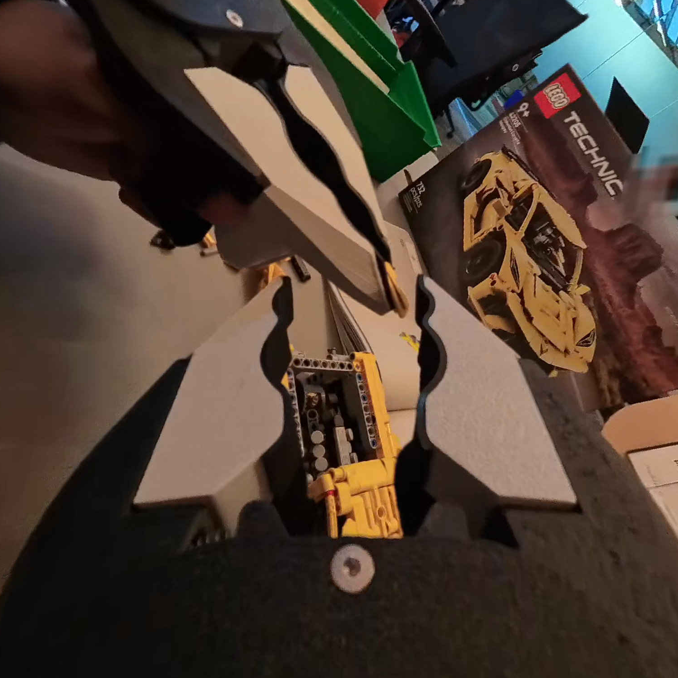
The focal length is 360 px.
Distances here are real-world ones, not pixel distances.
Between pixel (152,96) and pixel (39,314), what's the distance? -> Around 6.0 in, point to point.
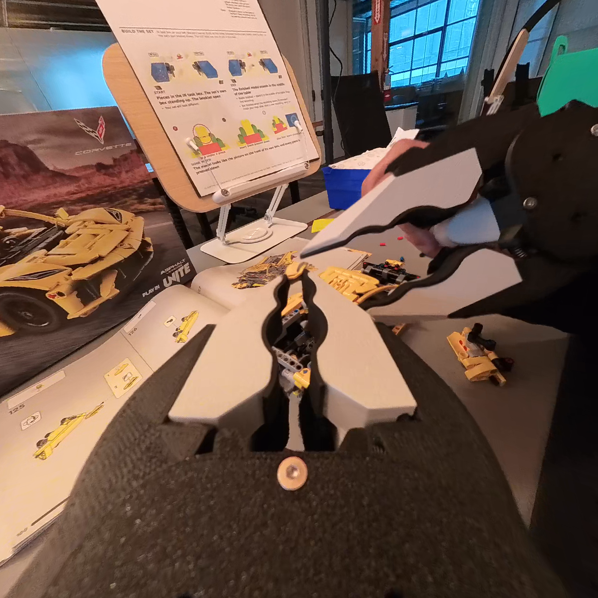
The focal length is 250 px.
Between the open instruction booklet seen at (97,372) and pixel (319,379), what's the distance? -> Around 13.8 in, point to point.
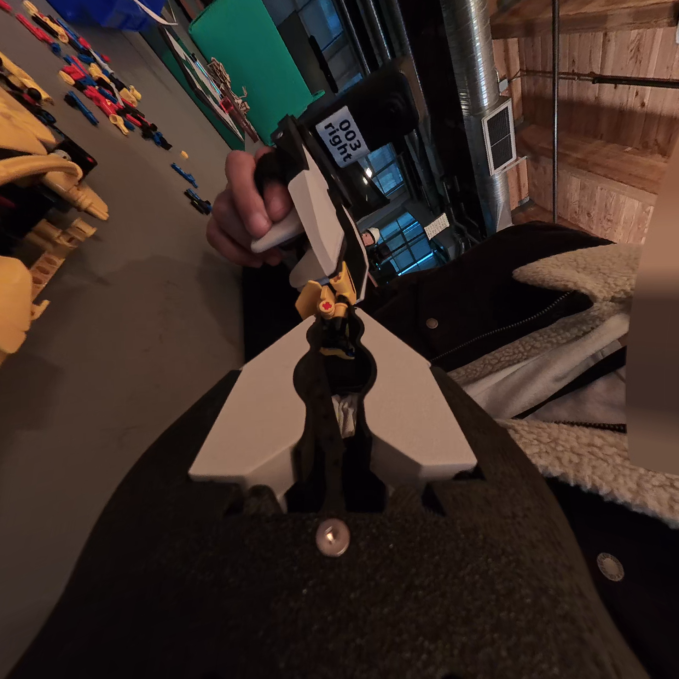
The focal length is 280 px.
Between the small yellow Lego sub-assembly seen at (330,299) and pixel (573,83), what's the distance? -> Around 179.4 in, point to point.
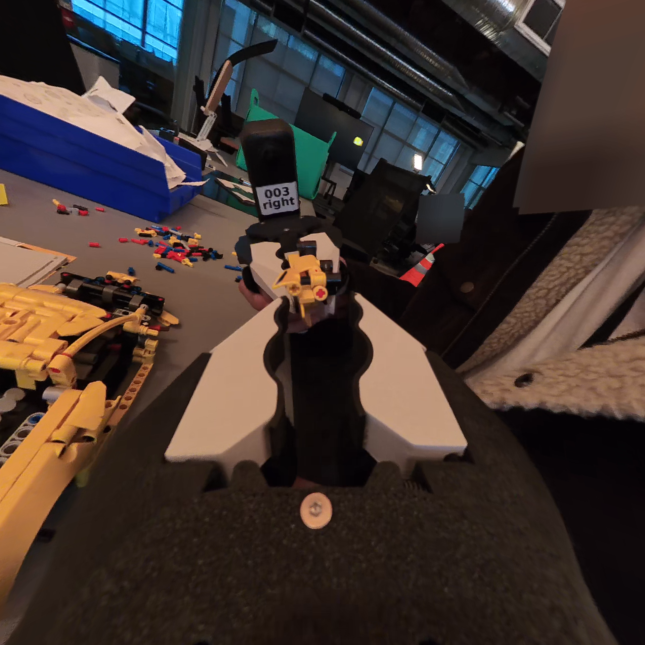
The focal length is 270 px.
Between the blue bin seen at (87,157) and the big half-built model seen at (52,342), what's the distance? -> Around 16.0 in, point to point.
